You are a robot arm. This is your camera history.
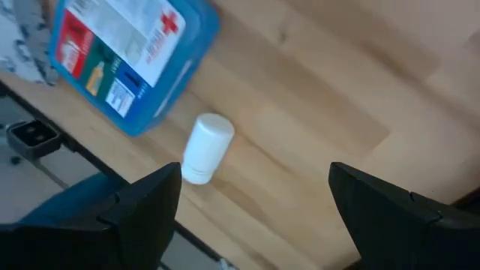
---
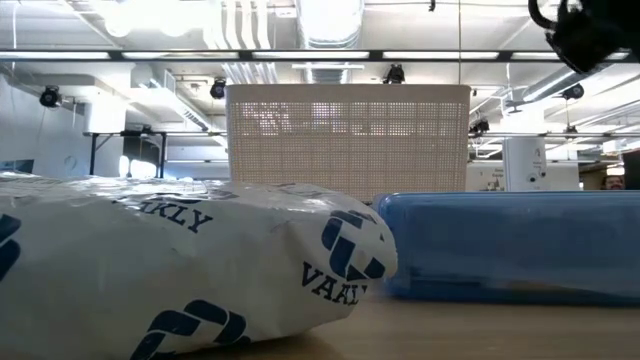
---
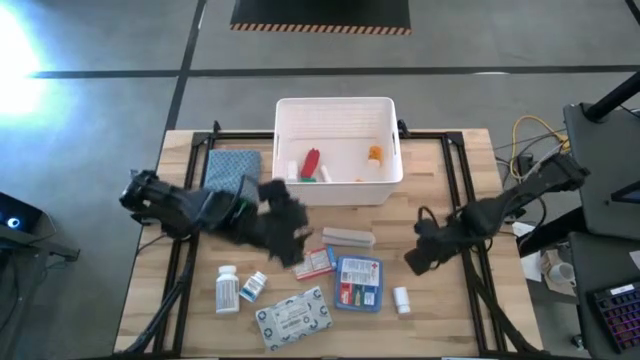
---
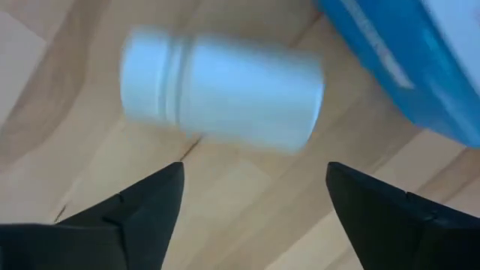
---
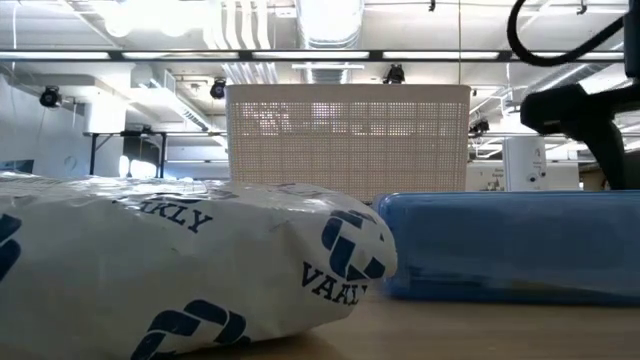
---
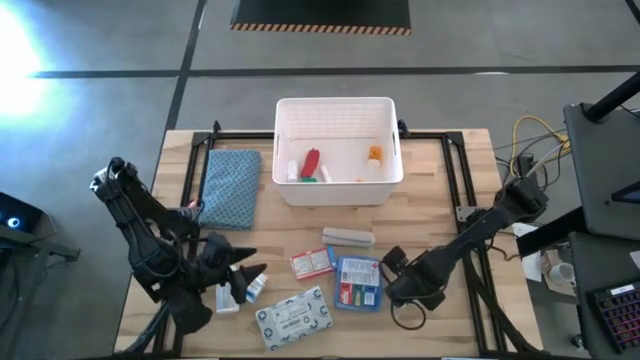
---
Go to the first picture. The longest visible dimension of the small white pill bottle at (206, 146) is 77 mm.
